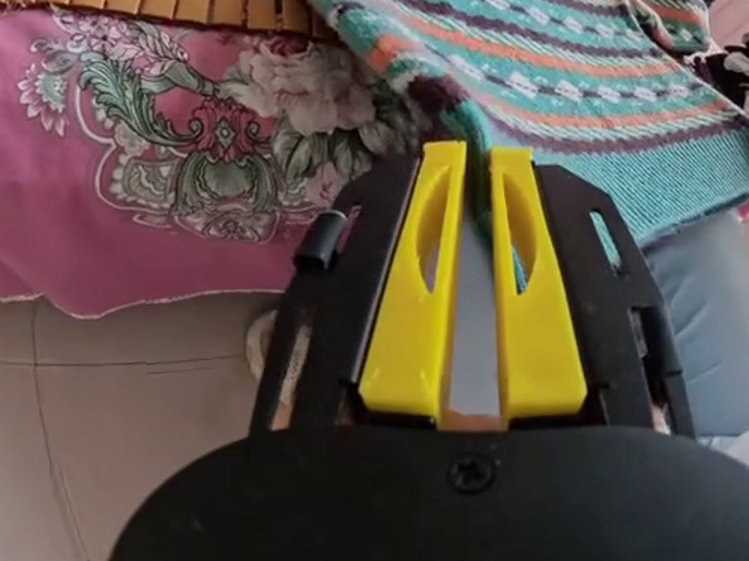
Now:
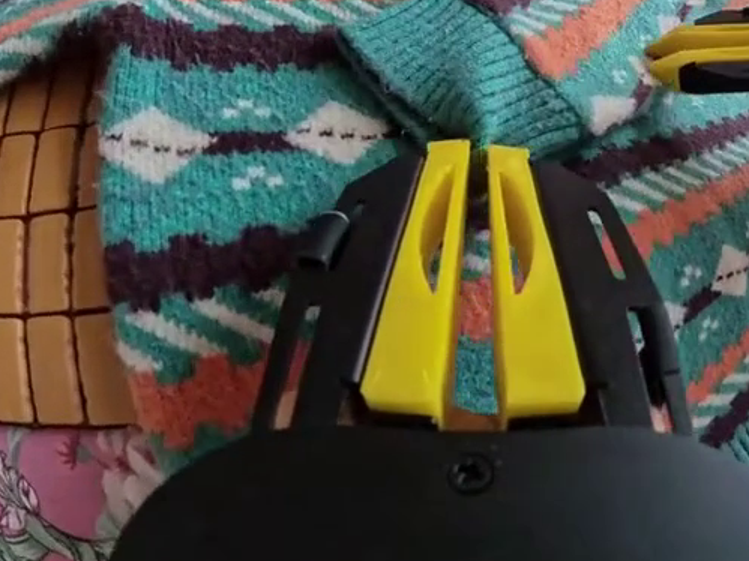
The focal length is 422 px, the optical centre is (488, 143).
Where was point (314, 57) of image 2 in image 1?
out of view
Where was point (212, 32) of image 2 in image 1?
out of view
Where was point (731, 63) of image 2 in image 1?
moved
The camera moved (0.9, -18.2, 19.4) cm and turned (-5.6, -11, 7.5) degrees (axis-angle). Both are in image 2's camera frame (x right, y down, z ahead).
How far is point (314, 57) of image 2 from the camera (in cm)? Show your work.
Same point in image 1: out of view, so can't triangulate
Estimated depth: about 18.4 cm
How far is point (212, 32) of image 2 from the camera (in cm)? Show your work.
Same point in image 1: out of view, so can't triangulate
Estimated depth: about 16.3 cm
